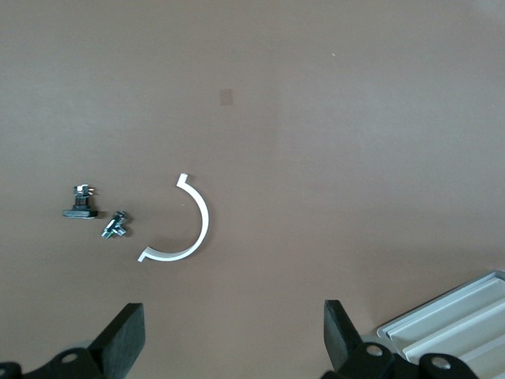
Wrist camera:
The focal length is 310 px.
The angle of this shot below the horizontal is 83 deg.
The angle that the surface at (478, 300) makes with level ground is 20 deg.
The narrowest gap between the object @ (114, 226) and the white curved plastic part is 4.8 cm.
